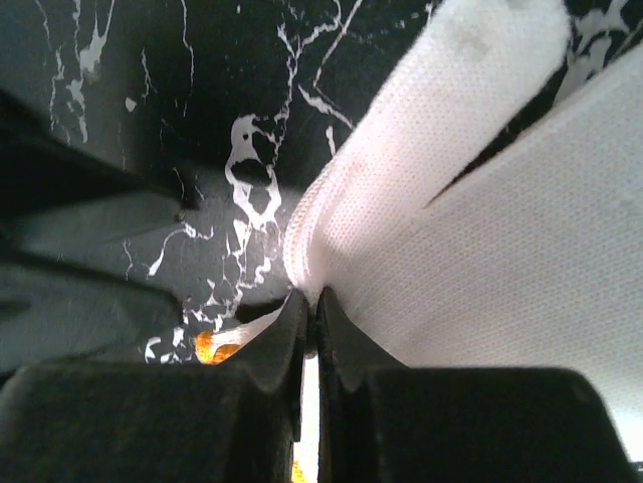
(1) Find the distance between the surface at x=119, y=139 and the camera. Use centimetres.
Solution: around 17.2 cm
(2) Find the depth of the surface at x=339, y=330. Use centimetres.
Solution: around 9.9 cm
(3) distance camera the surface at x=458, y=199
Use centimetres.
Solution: around 11.6 cm
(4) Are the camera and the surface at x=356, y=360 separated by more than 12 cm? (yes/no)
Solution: no
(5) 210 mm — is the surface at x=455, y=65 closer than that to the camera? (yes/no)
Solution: yes
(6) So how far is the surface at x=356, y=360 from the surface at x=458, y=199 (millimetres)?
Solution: around 61 mm
